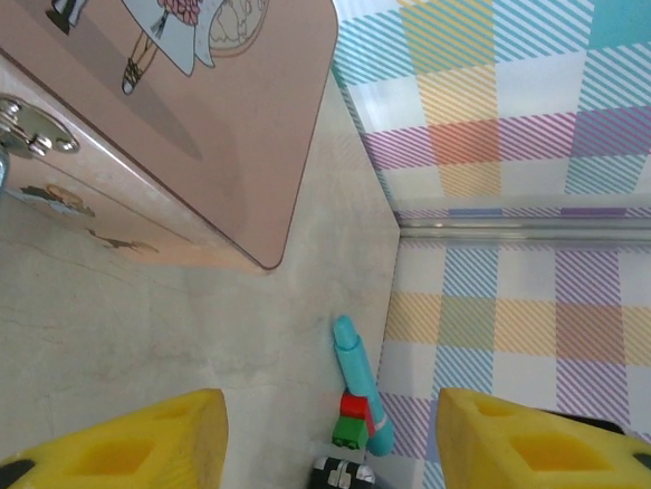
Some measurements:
viewer distance to the surface at (x=306, y=420) = 44.3 centimetres
Distance (the surface at (x=364, y=408), the surface at (x=405, y=69)) = 40.0 centimetres
the surface at (x=442, y=488) depth = 62.2 centimetres
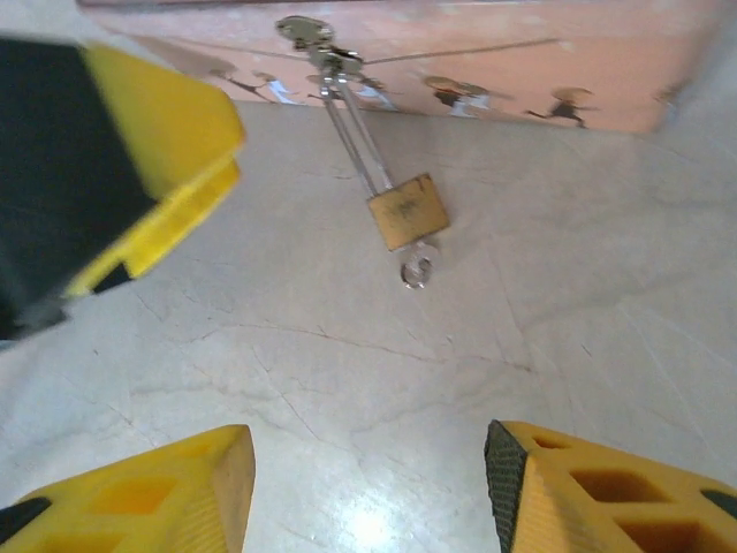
viewer distance to the surface at (x=53, y=310) = 10.3 centimetres
Distance (the surface at (x=99, y=19), the surface at (x=53, y=310)) = 15.0 centimetres
the surface at (x=732, y=315) depth = 16.0 centimetres
